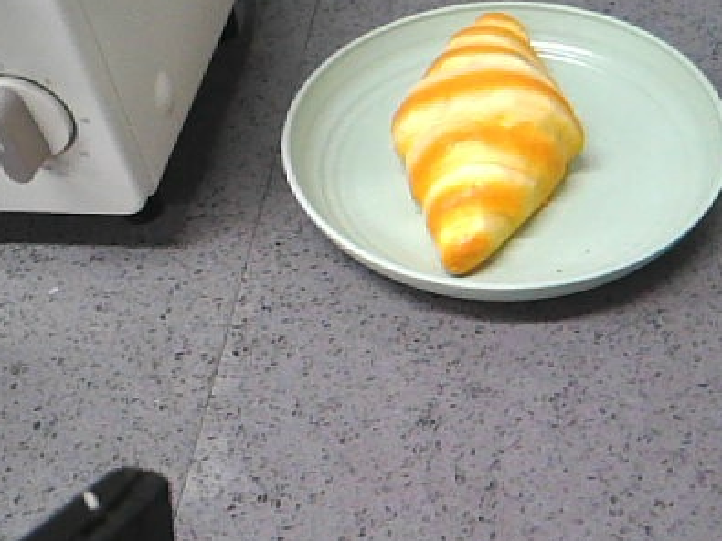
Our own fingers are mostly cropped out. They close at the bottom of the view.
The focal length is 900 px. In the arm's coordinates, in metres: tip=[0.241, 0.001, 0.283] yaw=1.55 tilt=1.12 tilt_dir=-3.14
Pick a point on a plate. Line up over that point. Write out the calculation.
Plate: at (666, 139)
Going straight down, the gripper lands: below the picture
Error right in the picture ≈ 0.091 m
Error up in the picture ≈ 0.276 m
Picture right, in the arm's axes = (cos(yaw), sin(yaw)) = (cos(1.55), sin(1.55)) = (0.021, 1.000)
Picture up, in the arm's axes = (-sin(yaw), cos(yaw)) = (-1.000, 0.021)
Move = error right * picture right + error up * picture up = 0.091 * (0.021, 1.000) + 0.276 * (-1.000, 0.021) = (-0.274, 0.097) m
New position = tip + move = (0.241, 0.001) + (-0.274, 0.097) = (-0.033, 0.098) m
Distance to move = sqrt((-0.274)^2 + 0.097^2) = 0.291 m
Lined up before moving (within 0.02 m)? 0.291 >= 0.02, so no
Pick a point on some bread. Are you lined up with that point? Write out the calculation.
Bread: at (485, 139)
Going straight down, the gripper lands: below the picture
Error right in the picture ≈ 0.008 m
Error up in the picture ≈ 0.239 m
Picture right, in the arm's axes = (cos(yaw), sin(yaw)) = (cos(1.55), sin(1.55)) = (0.021, 1.000)
Picture up, in the arm's axes = (-sin(yaw), cos(yaw)) = (-1.000, 0.021)
Move = error right * picture right + error up * picture up = 0.008 * (0.021, 1.000) + 0.239 * (-1.000, 0.021) = (-0.239, 0.013) m
New position = tip + move = (0.241, 0.001) + (-0.239, 0.013) = (0.002, 0.014) m
Distance to move = sqrt((-0.239)^2 + 0.013^2) = 0.239 m
Lined up (within 0.02 m)? 0.239 >= 0.02, so no
